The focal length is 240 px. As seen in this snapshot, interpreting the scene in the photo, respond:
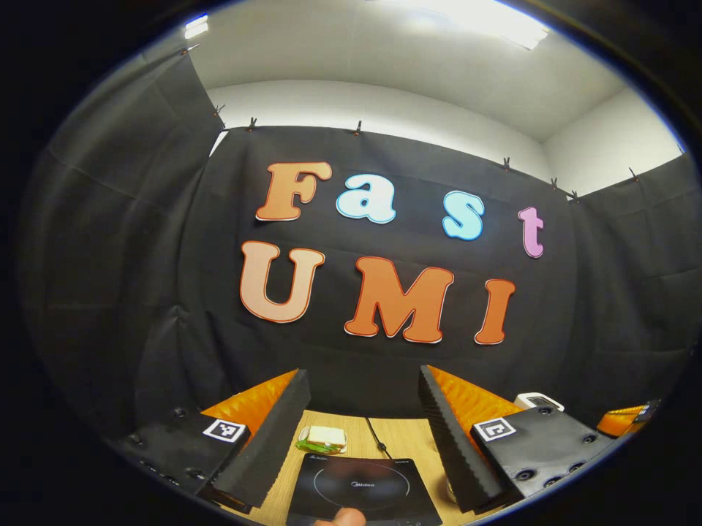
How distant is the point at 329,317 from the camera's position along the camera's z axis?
2.532 ft

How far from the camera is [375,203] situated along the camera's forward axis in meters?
0.881

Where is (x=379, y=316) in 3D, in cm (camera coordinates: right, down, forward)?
(9.6, 20.9, 77.5)

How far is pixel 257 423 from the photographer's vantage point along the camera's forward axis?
73 mm

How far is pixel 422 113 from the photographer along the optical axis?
201.1cm

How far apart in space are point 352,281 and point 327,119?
7.040 ft

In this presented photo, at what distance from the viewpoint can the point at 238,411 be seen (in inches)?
3.15

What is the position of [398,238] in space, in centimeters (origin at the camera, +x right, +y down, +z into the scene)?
(17.3, -10.2, 84.1)

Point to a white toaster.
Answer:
[539,400]

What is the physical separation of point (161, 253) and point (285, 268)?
1.566 feet

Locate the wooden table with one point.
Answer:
[403,442]

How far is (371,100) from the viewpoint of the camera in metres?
2.028

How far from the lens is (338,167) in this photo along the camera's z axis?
929 millimetres

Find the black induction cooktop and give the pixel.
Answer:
(363,489)

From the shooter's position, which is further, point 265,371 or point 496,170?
point 496,170

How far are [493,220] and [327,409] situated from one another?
1138 millimetres

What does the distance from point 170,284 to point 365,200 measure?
2.734 feet

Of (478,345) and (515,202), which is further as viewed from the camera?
(515,202)

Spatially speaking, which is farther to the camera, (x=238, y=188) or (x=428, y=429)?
(x=238, y=188)

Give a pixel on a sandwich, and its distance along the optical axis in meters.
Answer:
(322, 438), 0.472 meters

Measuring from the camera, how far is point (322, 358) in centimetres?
75.3
